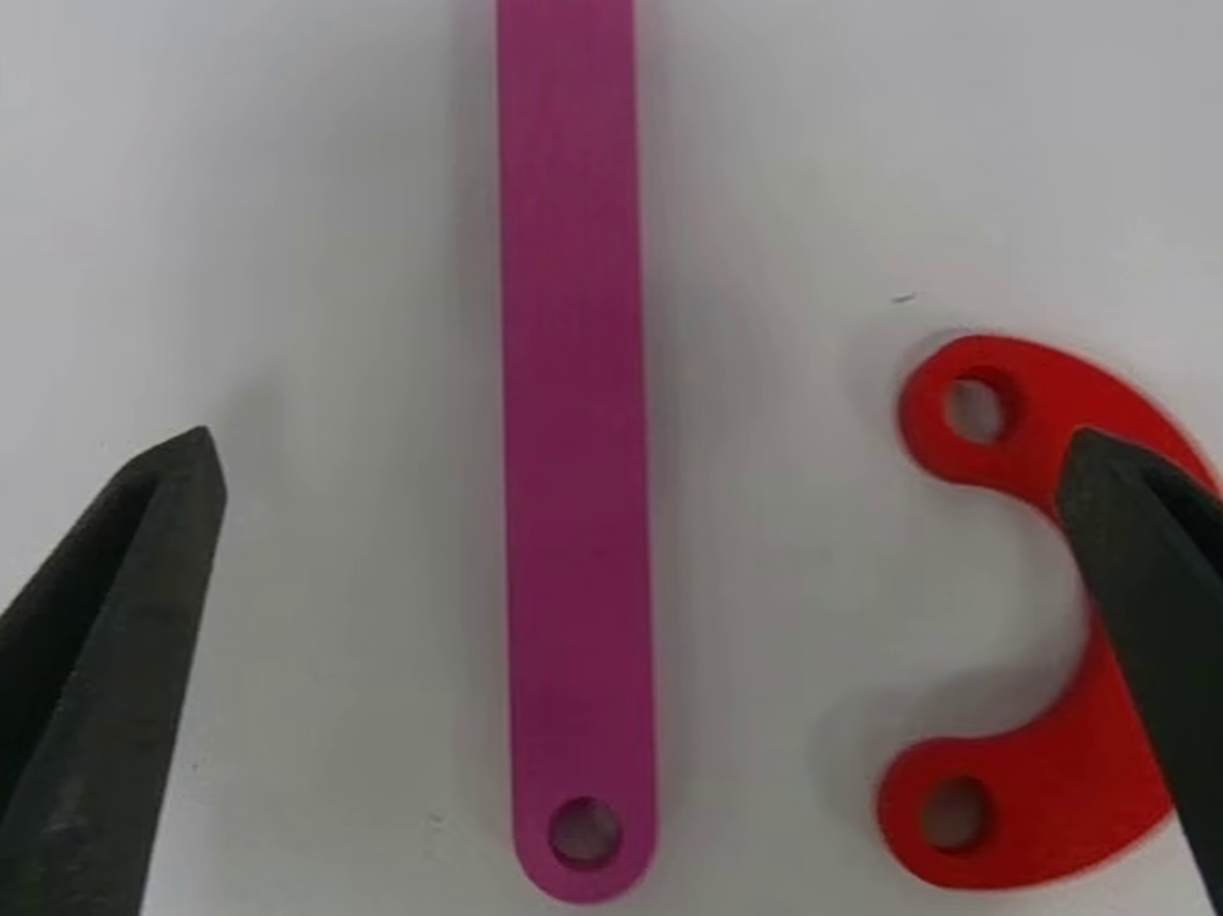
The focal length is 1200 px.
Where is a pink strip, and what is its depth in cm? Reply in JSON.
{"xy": [564, 17], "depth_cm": 15.7}
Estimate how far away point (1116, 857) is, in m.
0.150
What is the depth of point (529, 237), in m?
0.154
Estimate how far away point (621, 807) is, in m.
0.145
